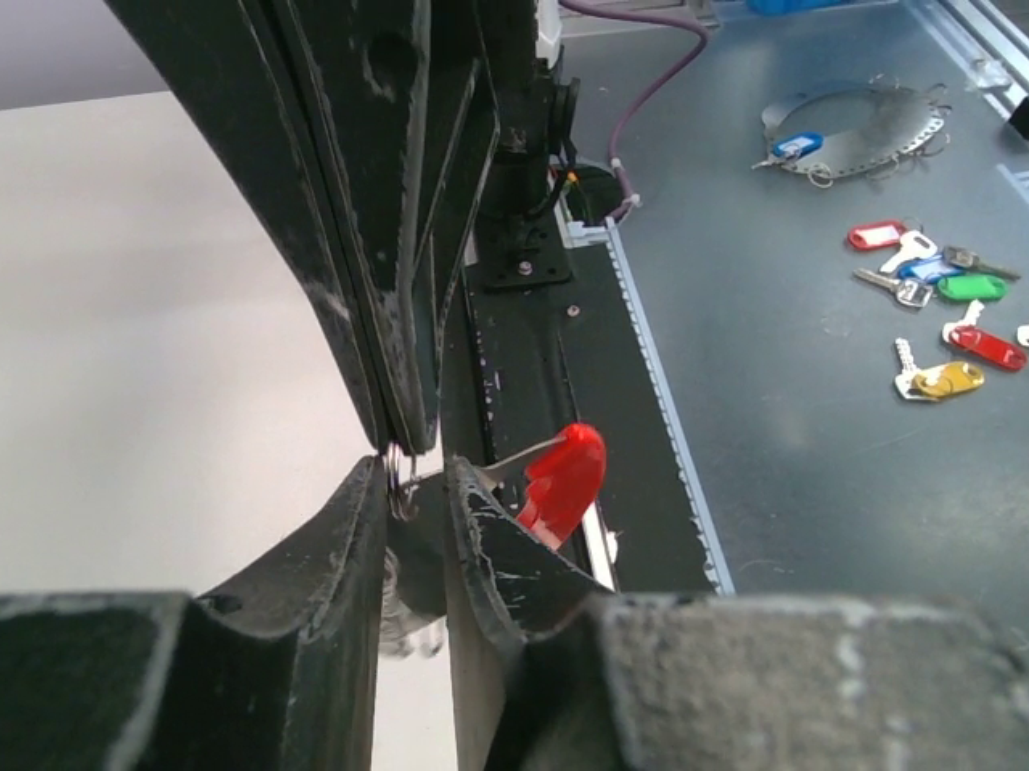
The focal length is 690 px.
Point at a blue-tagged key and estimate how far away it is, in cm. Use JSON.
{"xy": [930, 269], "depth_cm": 52.4}
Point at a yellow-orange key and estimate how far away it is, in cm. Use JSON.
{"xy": [954, 378], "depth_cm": 47.0}
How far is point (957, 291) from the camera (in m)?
0.51
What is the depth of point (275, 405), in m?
0.51
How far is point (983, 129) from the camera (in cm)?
61.5
